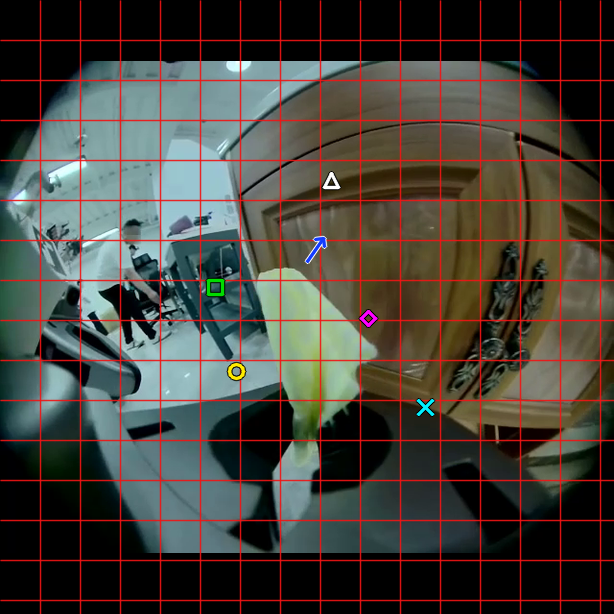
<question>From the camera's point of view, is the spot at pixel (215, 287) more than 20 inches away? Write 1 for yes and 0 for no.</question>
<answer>1</answer>
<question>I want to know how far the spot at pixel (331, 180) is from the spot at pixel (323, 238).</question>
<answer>approx. 2.0 inches</answer>
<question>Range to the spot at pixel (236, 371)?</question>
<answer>approx. 30.3 inches</answer>
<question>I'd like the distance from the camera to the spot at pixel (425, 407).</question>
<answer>approx. 5.2 inches</answer>
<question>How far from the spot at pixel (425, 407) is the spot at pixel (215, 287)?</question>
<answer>approx. 37.4 inches</answer>
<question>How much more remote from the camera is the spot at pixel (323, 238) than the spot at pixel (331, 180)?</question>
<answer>approx. 1.5 inches</answer>
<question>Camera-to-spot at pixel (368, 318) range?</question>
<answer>approx. 5.6 inches</answer>
